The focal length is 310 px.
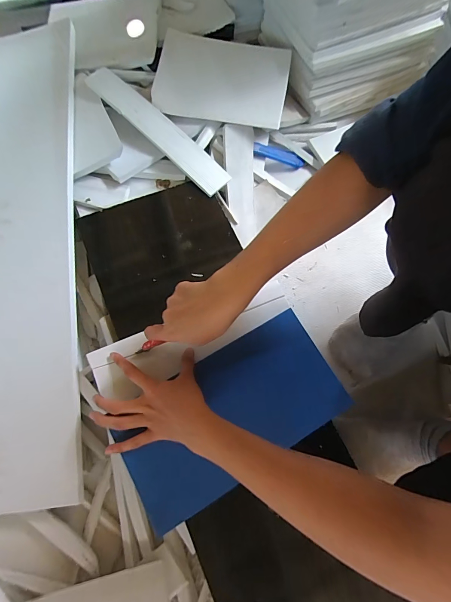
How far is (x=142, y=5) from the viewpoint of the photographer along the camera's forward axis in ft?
1.886

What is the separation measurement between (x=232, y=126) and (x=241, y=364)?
39.6 cm

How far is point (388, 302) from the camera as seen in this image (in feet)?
1.513

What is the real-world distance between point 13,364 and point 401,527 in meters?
0.501

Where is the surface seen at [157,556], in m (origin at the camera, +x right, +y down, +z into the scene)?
(-0.084, 0.316, 0.387)

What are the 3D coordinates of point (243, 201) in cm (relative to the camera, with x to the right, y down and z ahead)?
(3.2, -17.2, 54.6)

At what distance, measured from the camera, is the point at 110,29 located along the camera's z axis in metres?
0.571

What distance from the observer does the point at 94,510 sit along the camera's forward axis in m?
0.427

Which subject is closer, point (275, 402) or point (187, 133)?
point (275, 402)

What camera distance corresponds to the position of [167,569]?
38.1 cm

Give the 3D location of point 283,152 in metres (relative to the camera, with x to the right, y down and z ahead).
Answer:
(0.112, -0.287, 0.604)

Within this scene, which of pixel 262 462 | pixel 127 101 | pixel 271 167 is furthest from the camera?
pixel 271 167

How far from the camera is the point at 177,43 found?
0.560 meters

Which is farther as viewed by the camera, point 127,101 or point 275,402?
point 127,101

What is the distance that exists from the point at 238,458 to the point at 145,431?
145mm

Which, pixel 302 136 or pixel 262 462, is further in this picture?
pixel 302 136

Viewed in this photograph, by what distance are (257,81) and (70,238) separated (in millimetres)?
416

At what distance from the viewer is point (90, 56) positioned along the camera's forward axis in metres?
0.573

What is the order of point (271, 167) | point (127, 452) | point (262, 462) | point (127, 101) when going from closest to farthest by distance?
point (262, 462) < point (127, 452) < point (127, 101) < point (271, 167)

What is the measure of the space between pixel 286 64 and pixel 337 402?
567 millimetres

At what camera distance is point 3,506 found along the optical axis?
401 mm

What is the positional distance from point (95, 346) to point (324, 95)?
61.7 cm

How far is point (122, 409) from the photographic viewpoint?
1.239 feet
